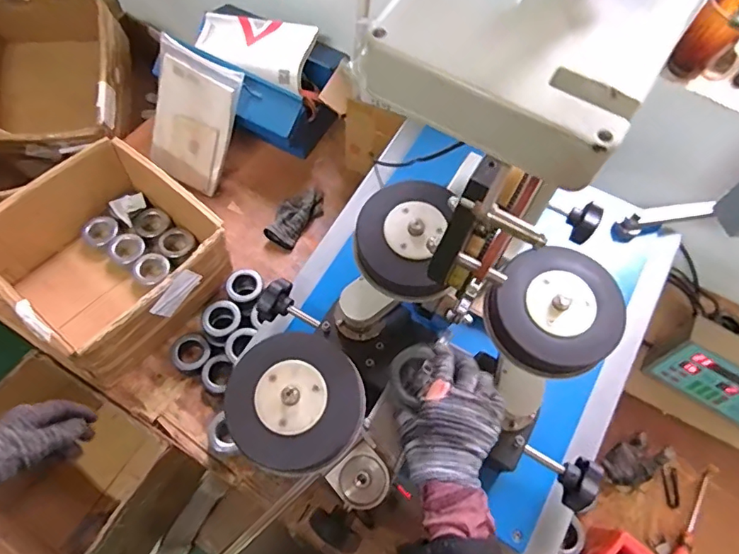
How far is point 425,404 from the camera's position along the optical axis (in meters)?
0.50

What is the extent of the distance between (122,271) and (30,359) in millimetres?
219

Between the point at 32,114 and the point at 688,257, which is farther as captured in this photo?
the point at 32,114

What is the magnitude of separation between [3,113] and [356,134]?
920 millimetres

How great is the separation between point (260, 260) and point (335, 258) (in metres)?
0.31

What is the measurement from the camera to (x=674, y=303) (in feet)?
3.39

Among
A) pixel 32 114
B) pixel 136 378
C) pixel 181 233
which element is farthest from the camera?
pixel 32 114

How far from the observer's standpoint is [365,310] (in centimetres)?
62.3

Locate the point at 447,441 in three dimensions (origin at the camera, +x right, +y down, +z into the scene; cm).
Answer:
(7.5, 15.9, 48.8)

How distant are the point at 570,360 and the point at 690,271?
2.310ft

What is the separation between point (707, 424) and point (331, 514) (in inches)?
28.22

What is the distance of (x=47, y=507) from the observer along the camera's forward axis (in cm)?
103.4

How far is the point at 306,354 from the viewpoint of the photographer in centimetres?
51.0

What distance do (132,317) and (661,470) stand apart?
0.92 m

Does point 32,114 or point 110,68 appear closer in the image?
point 110,68

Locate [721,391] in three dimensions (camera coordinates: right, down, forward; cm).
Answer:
(60.4, 19.6, 88.1)

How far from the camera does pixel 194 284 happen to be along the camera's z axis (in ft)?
2.83

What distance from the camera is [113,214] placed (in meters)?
0.99

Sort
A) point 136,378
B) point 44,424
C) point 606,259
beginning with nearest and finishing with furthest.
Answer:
point 44,424
point 606,259
point 136,378

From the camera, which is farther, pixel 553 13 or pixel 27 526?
pixel 27 526

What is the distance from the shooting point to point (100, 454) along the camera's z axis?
1076 mm

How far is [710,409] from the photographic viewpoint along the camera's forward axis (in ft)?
3.02

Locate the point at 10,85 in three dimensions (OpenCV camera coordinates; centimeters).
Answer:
(-90.2, -48.0, 119.4)
